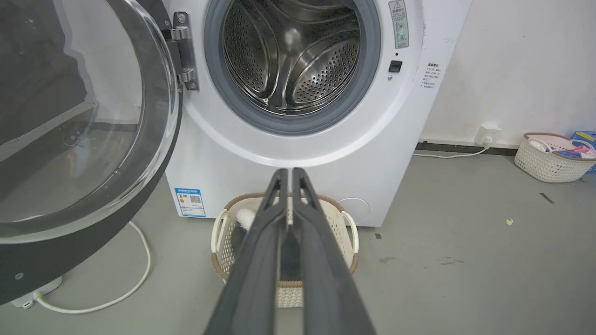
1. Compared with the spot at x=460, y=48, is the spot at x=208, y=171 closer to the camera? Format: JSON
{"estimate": true}
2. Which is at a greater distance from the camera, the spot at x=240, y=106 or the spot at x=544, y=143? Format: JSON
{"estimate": "spot at x=544, y=143"}
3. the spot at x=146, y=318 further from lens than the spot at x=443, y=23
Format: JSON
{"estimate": true}
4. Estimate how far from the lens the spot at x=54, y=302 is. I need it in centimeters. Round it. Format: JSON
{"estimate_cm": 47}
